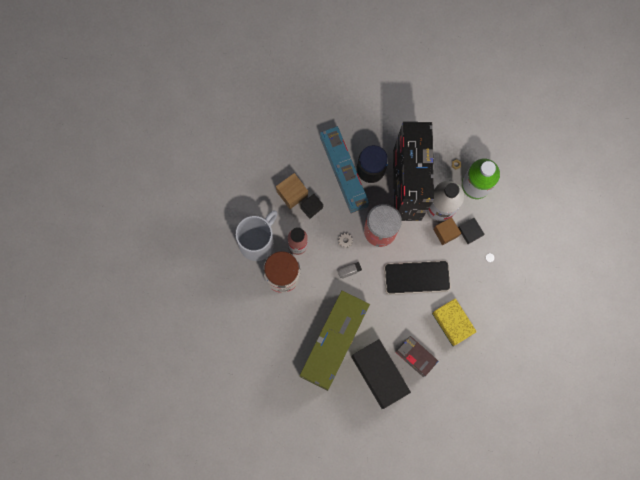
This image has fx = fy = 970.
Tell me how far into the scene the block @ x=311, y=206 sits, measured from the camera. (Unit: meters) 2.12
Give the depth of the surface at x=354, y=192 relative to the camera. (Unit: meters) 2.13
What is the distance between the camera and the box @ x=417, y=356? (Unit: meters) 2.06
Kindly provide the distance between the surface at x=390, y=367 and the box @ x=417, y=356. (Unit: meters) 0.07
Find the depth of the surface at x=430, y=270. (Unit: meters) 2.13
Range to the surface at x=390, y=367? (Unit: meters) 2.03
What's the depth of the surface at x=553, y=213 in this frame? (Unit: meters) 2.17
